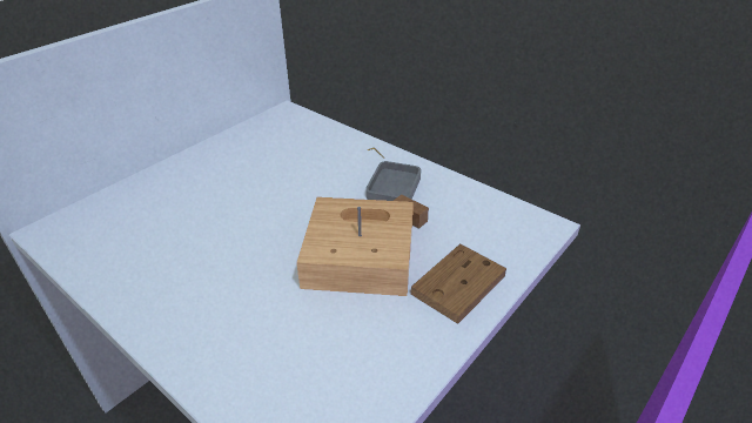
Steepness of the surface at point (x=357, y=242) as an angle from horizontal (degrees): 0
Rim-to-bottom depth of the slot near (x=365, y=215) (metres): 0.026
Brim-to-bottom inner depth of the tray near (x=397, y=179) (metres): 0.017
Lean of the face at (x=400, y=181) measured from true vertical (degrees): 90
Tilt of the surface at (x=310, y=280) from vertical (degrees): 0
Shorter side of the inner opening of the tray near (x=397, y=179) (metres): 0.086
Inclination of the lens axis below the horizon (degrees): 38
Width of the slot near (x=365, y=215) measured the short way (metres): 0.040
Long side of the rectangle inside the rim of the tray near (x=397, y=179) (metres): 0.114
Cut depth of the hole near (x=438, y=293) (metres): 0.006
